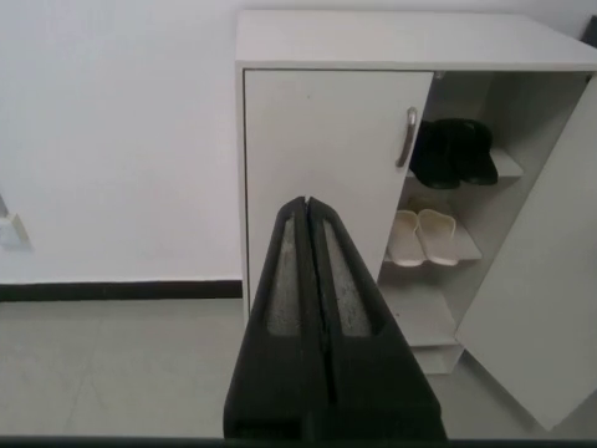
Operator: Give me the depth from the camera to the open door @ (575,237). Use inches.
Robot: 21.7 inches.
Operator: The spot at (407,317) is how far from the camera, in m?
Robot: 0.833 meters.
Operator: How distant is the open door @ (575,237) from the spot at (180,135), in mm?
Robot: 611 millimeters.
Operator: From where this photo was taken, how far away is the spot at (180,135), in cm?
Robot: 70.5 centimeters.
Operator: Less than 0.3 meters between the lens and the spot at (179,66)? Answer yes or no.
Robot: No.
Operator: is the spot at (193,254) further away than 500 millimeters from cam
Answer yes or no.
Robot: Yes.
